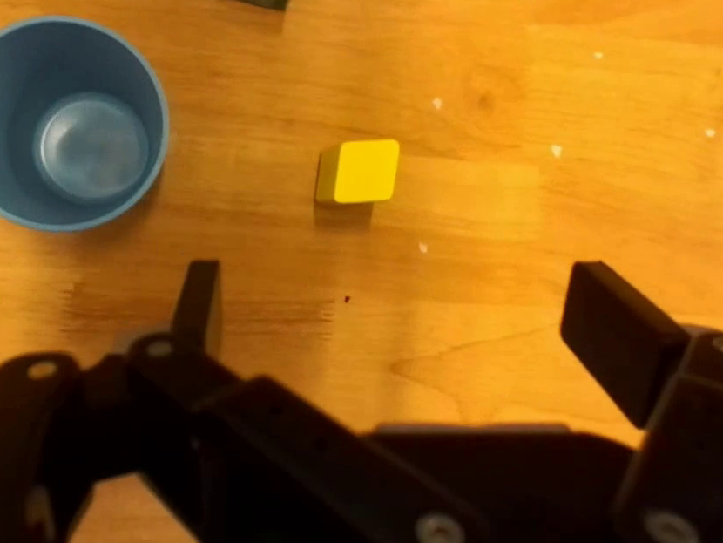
Prompt: To grasp the yellow block at 367,171, what opening width is needed?
Response: 4.1 cm

Prompt: Depth of the yellow block at 367,171 from the viewer?
Response: 30.4 cm

